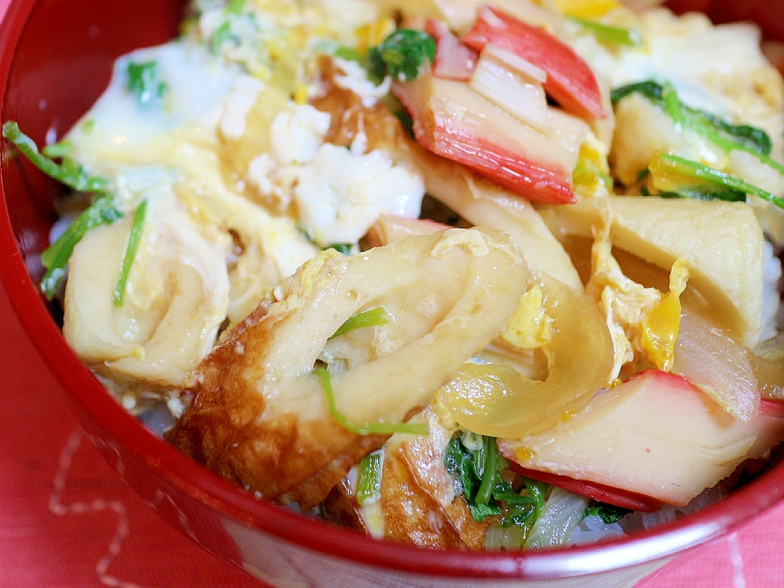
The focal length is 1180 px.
Input: the scrambled egg @ [634, 307] how wide
Report lengths in centimeters. Number only.
Output: 1.3
Input: What is the distance between the camera and the green leafy herb @ [725, 143], in centimeters? Number only.
Output: 17.5
Input: How far away does the translucent onion slice @ [529, 397] sit from the point where this was shot, in centimeters? Number only.
Output: 15.2
